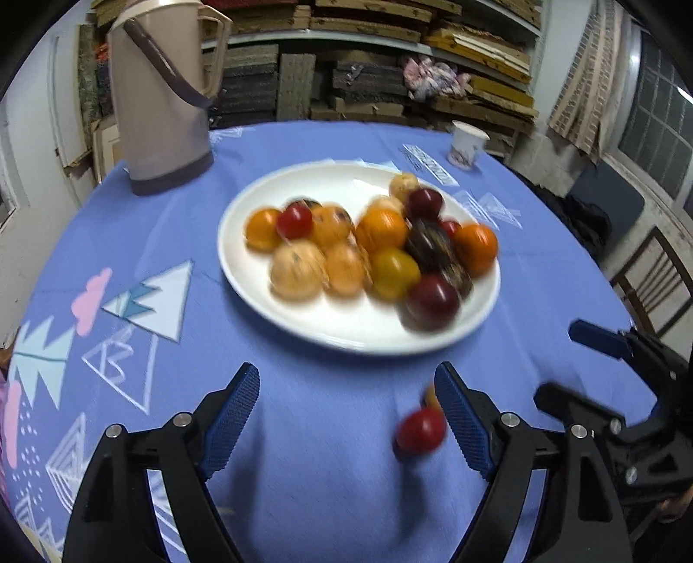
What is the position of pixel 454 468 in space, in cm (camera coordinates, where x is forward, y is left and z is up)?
(13.9, -7.2, -11.5)

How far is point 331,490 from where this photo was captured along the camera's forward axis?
12.8 cm

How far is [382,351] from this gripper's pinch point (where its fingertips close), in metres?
0.03

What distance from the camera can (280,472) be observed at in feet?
0.43

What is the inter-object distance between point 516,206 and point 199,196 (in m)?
0.50

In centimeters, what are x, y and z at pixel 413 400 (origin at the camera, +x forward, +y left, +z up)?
(17.0, -4.6, -7.3)

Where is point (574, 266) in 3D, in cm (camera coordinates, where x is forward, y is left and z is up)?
(29.9, -35.2, 4.4)

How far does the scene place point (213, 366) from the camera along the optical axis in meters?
0.17

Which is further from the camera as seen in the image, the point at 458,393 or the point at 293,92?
the point at 293,92

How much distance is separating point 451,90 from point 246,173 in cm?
125.8

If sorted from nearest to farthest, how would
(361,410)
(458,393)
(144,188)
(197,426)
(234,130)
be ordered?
(197,426), (458,393), (361,410), (144,188), (234,130)

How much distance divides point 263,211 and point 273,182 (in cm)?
7.9

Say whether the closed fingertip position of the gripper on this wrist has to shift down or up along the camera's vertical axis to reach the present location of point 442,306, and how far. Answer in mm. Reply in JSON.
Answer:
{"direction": "up", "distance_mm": 27}

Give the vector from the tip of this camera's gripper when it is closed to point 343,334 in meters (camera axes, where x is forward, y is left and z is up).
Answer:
(0.057, 0.003, 0.007)

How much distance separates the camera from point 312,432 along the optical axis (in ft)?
0.49

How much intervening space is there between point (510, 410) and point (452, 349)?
7.2 cm

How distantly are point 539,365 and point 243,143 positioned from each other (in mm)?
561

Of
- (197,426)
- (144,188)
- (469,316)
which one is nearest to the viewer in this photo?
(197,426)

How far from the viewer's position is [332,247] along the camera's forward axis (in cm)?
21.2

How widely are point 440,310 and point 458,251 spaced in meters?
0.07

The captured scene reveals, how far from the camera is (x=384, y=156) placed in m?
0.43

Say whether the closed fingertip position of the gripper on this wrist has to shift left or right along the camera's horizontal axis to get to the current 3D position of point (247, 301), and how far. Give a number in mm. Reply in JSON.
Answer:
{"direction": "left", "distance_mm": 63}

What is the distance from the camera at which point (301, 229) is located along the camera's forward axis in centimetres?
19.8

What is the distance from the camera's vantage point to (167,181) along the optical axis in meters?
0.31

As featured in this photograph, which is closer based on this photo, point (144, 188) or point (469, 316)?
point (469, 316)

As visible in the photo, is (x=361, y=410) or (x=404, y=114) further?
(x=404, y=114)

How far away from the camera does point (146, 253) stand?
0.23 meters
